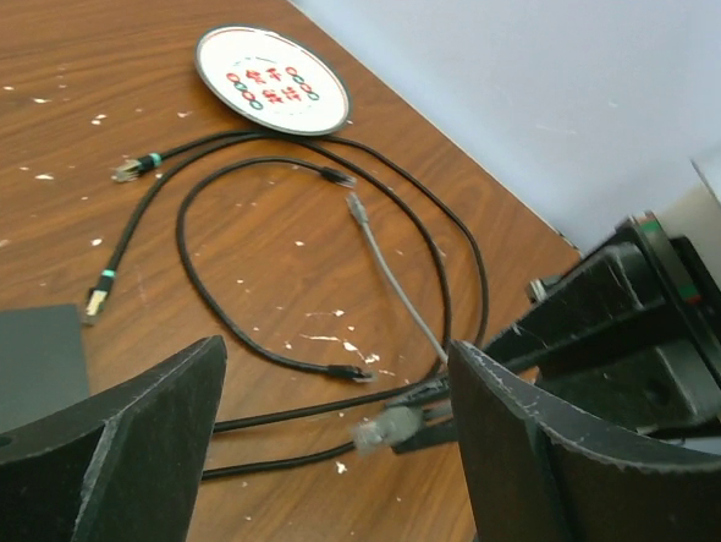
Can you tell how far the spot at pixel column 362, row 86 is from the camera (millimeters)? approx. 713 mm
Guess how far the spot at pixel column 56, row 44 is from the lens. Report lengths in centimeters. approx. 48.7 cm
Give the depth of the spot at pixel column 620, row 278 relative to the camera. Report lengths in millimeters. approx. 145 mm
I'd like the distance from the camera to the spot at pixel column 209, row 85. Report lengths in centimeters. approx. 52.8 cm
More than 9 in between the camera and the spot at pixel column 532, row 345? nope
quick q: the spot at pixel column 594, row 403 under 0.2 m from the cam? yep
